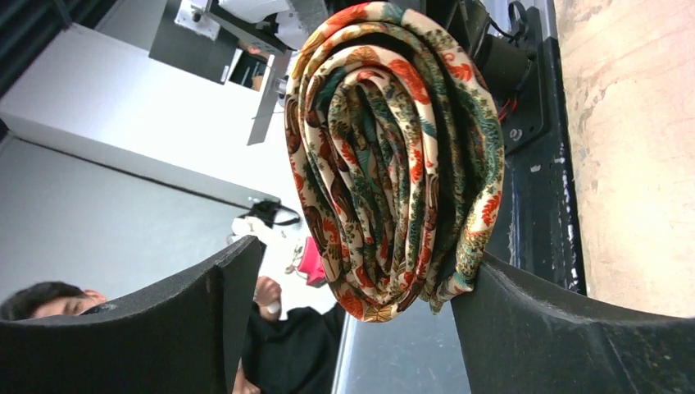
* **camera-to-surface at (x=196, y=290) distance:** 0.3 feet.
* **dist the surface at (x=134, y=346) to the surface at (x=247, y=153):** 9.7 feet.
* **measured depth of the surface at (x=247, y=153):** 9.5 feet.
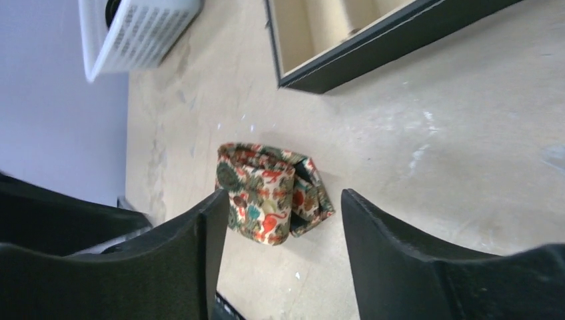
* **camera-to-surface at (x=551, y=99) distance:** 0.5 feet.
* **dist the surface at (x=217, y=227) to the surface at (x=218, y=185):** 0.5 feet.
* **measured depth of the surface at (x=416, y=14):** 0.5 feet.
